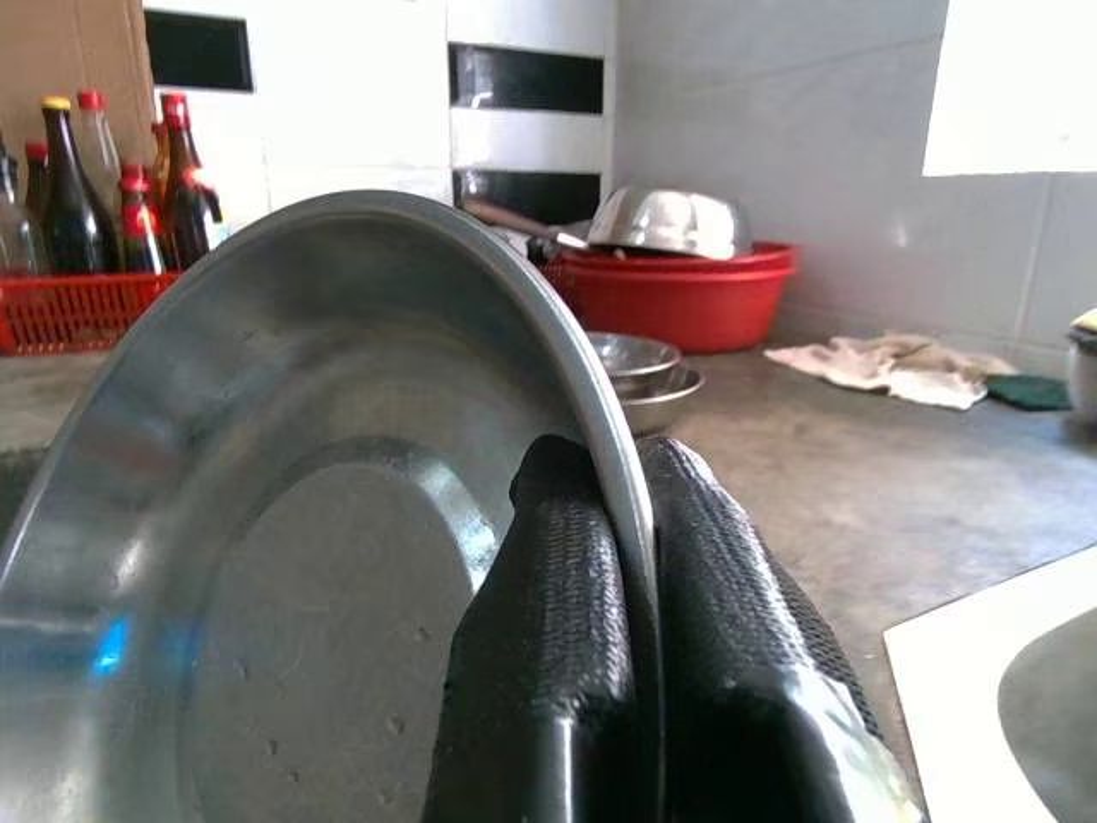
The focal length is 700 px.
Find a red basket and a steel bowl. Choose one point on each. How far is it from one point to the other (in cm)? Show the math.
Red basket: at (81, 312), depth ≈ 77.1 cm
Steel bowl: at (672, 222), depth ≈ 79.9 cm
Offset in the image plane ≈ 66.9 cm
Depth offset = 79.9 - 77.1 = 2.8 cm
Distance = sqrt(offset in the image plane^2 + depth offset^2) = sqrt(66.9^2 + 2.8^2) = 67.0 cm
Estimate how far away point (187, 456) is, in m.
0.178
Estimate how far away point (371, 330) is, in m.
0.157
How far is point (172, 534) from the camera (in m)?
0.178
